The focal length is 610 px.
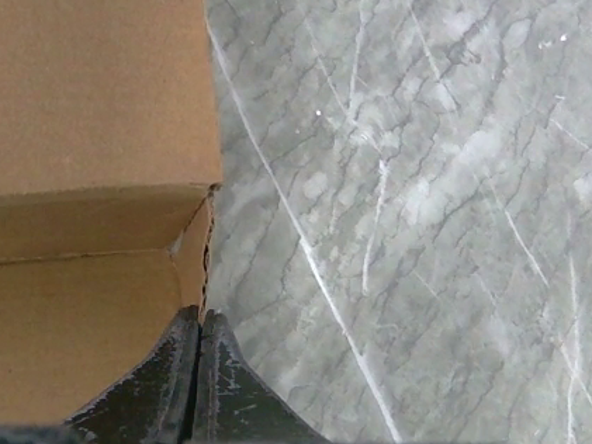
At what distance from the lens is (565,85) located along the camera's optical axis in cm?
24.7

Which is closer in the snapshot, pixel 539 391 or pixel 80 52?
pixel 80 52

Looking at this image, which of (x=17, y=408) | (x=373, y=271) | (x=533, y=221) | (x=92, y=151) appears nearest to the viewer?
(x=92, y=151)

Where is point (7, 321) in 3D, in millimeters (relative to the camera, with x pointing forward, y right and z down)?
(162, -81, 28)

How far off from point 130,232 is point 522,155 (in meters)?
0.150

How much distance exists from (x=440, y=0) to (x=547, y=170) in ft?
0.245

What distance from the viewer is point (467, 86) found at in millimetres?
233

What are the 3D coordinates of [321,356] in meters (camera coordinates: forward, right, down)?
(0.198, 0.008, 0.044)

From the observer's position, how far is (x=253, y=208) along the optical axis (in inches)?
7.83

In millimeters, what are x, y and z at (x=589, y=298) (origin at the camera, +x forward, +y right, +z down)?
(234, 107, 29)

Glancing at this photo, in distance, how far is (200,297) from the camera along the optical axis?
0.577 ft

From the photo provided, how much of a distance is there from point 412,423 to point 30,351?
0.124 meters

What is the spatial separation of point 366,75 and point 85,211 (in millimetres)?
120

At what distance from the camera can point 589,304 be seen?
23.3 centimetres

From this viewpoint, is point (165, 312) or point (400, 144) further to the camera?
point (400, 144)

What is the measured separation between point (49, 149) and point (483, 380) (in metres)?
0.162

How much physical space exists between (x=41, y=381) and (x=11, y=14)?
0.317 ft

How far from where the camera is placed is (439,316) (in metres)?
0.213

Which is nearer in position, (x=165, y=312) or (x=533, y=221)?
(x=165, y=312)

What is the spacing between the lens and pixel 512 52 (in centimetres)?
24.1

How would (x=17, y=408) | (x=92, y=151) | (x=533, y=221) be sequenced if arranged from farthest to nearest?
(x=533, y=221)
(x=17, y=408)
(x=92, y=151)

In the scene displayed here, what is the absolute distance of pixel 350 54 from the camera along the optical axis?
0.721ft

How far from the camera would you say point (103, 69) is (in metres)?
0.137
